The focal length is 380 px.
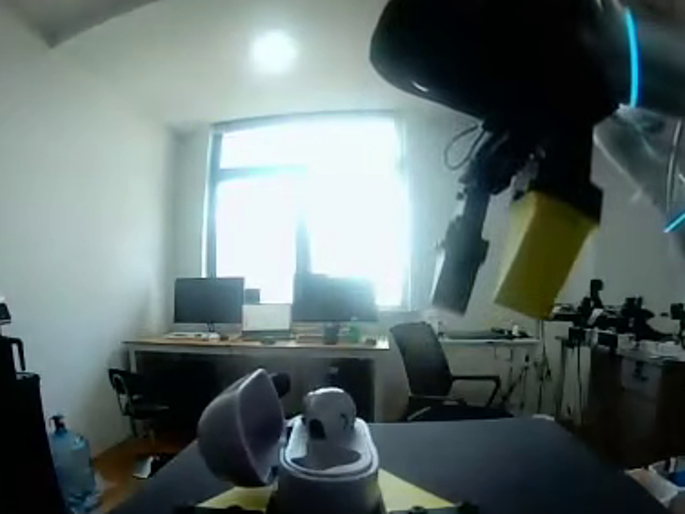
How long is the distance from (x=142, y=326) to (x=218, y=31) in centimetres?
202.8

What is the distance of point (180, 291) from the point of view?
263.2cm

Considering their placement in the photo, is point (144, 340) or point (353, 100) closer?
point (144, 340)

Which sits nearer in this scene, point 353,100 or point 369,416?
point 369,416

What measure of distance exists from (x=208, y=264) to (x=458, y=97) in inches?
116.27

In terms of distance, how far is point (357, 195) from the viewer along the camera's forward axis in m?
2.858

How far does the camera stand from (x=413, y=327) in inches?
72.90

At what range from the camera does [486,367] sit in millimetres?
2317

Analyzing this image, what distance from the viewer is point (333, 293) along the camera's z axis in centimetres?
245.2

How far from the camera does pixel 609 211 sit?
2.237 m

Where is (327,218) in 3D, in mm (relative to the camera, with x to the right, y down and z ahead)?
(-106, -287, 2858)

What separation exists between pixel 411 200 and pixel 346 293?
900 mm

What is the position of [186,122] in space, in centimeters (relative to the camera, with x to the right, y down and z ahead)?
(-126.9, -117.6, 289.1)

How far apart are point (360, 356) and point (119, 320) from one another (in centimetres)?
158.3

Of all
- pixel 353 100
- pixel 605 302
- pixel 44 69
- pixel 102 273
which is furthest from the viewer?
pixel 353 100

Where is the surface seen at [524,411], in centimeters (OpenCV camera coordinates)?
(128.4, 101.5, 228.6)

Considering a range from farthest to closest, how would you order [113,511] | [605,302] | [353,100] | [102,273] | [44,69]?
[353,100]
[605,302]
[102,273]
[44,69]
[113,511]

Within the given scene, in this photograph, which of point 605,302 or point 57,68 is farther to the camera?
point 605,302

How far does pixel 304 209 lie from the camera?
2.879 m

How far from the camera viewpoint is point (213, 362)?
243.5 centimetres

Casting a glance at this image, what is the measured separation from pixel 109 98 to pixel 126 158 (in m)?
0.459

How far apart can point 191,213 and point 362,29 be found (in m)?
1.924

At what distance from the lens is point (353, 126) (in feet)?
9.585
